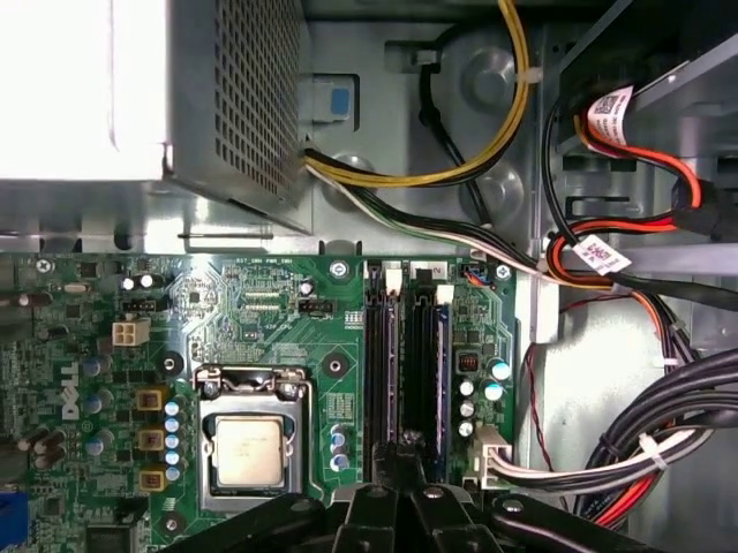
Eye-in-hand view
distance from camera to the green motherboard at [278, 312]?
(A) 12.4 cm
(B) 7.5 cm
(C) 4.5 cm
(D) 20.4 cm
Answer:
(D)
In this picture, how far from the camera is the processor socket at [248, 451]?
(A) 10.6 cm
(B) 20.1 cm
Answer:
(B)
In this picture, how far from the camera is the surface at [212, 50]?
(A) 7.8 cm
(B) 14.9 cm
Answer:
(A)
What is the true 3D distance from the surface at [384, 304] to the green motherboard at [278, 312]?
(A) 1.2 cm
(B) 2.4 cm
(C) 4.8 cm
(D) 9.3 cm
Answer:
(C)
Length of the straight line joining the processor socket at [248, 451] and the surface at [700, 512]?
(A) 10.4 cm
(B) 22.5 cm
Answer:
(B)
